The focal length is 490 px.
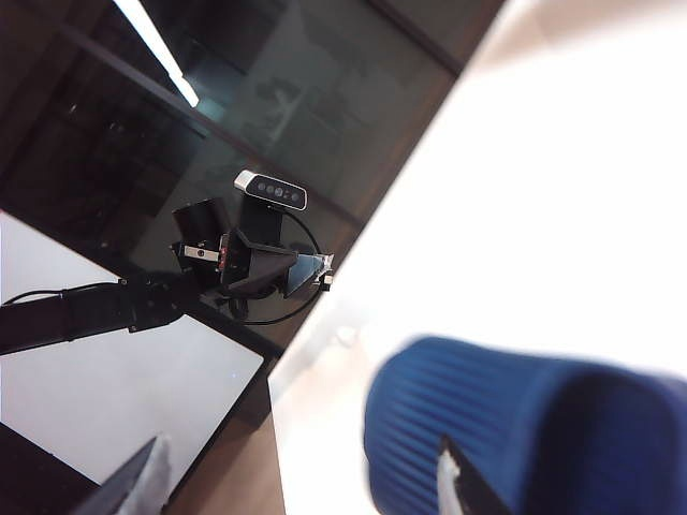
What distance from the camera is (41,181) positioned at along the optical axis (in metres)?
2.854

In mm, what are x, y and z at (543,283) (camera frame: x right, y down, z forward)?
(149, 21, 377)

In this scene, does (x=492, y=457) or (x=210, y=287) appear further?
(x=210, y=287)

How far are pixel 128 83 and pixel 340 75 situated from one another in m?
1.235

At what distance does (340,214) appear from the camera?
316.9 cm

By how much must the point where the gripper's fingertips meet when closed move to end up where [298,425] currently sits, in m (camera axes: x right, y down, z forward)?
(-0.055, 0.177, 0.523)

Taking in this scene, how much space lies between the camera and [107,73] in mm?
2797

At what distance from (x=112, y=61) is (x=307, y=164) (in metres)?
1.234

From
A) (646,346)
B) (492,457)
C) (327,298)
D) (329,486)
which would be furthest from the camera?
(327,298)

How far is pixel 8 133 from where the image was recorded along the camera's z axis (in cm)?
276.7

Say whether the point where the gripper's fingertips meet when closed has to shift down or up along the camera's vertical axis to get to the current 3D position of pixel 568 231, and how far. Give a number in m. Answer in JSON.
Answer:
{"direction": "up", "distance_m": 0.057}

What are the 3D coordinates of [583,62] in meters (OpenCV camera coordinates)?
(0.239, -0.197, 0.501)

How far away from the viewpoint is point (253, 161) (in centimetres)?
300.7

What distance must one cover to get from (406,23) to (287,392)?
2.833 m

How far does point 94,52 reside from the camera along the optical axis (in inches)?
108.28

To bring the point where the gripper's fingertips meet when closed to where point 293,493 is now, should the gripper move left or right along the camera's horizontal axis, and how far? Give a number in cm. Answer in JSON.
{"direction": "left", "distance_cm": 5.2}

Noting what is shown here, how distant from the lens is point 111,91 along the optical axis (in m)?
2.824

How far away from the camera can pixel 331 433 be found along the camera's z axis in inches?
21.05

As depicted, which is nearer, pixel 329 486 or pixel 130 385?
pixel 329 486

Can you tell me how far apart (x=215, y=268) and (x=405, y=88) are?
9.189ft

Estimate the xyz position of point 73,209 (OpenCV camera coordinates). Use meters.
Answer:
(-1.643, -0.275, 2.921)

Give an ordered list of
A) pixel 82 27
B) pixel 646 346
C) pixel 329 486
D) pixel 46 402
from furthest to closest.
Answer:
pixel 82 27 > pixel 46 402 > pixel 329 486 > pixel 646 346

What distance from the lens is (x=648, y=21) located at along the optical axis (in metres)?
0.438

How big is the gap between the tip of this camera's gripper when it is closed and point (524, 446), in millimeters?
119

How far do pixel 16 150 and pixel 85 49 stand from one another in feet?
2.285

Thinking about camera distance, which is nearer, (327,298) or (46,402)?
(327,298)

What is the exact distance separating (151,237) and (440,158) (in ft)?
8.805
